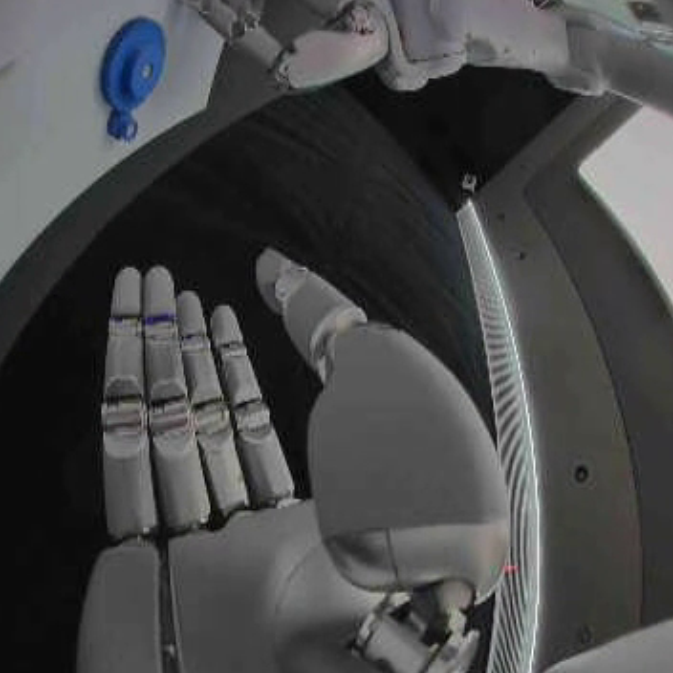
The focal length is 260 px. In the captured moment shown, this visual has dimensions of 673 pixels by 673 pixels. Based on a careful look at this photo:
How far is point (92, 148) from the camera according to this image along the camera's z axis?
117mm

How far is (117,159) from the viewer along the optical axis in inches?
6.01

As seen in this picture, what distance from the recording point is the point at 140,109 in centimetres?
14.9

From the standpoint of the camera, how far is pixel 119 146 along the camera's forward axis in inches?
5.79

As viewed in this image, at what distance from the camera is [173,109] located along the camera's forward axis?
194 mm

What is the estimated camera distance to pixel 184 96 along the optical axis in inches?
7.85

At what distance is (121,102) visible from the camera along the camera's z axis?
112 mm

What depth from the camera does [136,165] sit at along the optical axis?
195 mm

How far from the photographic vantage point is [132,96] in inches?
4.59
